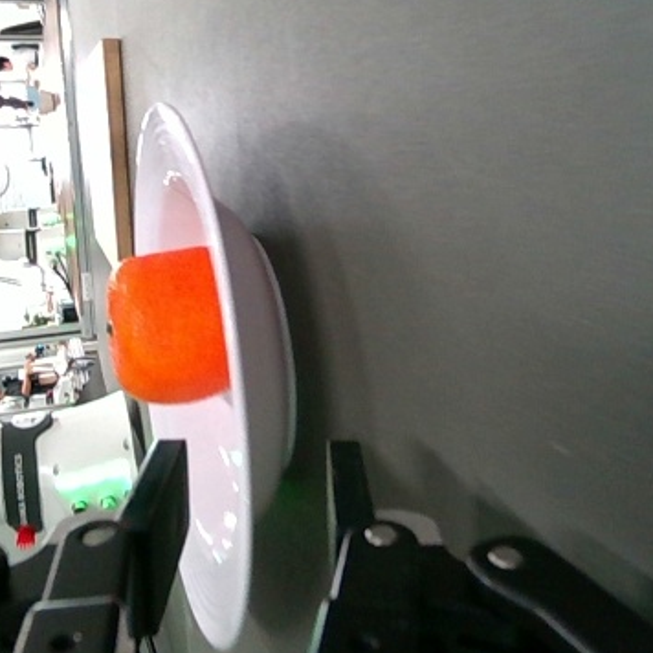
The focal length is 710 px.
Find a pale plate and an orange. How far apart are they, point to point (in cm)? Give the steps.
Pale plate: at (257, 431), depth ~ 22.4 cm
Orange: at (167, 349), depth ~ 27.2 cm
Gap in the image plane ~ 4.1 cm
Depth gap = 27.2 - 22.4 = 4.8 cm
Total distance = sqrt(gap in the image plane**2 + depth gap**2) = sqrt(4.1**2 + 4.8**2) = 6.3 cm
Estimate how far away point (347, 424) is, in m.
0.219
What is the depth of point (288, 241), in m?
0.257
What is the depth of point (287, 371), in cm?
25.0
